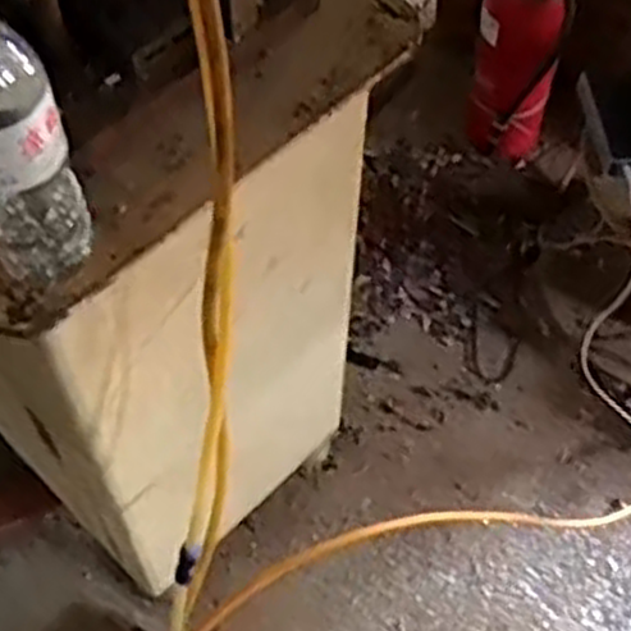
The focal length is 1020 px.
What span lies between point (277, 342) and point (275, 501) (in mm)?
352

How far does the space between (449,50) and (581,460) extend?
76.8 centimetres

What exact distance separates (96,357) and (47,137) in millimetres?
272

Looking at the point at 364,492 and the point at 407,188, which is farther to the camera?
the point at 407,188

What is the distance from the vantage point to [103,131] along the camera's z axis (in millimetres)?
703

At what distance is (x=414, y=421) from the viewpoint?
1.53 metres

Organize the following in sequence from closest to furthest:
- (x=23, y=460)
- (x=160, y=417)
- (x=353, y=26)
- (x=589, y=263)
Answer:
1. (x=353, y=26)
2. (x=160, y=417)
3. (x=23, y=460)
4. (x=589, y=263)

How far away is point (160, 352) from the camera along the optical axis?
87.9cm

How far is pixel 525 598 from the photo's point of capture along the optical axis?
1.40 metres

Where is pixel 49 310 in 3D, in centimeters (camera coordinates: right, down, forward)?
(-17.2, -0.4, 66.6)

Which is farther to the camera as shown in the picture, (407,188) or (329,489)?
(407,188)

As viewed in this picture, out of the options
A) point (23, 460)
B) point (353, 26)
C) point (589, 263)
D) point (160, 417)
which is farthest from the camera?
point (589, 263)

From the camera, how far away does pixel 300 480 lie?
1476 mm

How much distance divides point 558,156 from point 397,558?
0.75m

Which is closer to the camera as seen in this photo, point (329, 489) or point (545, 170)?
point (329, 489)

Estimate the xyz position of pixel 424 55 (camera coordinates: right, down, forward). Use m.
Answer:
(0.196, -0.469, 1.810)

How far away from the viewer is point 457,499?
148.2 cm

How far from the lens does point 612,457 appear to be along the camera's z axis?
1.51 meters

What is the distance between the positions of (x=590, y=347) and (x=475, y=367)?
0.584 ft

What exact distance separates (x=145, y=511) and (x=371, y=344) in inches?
24.81

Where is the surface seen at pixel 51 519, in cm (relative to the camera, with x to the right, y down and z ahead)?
(-36.1, 27.9, 142.5)

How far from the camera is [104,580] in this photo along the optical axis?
1.40 metres

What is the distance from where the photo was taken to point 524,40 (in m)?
1.57
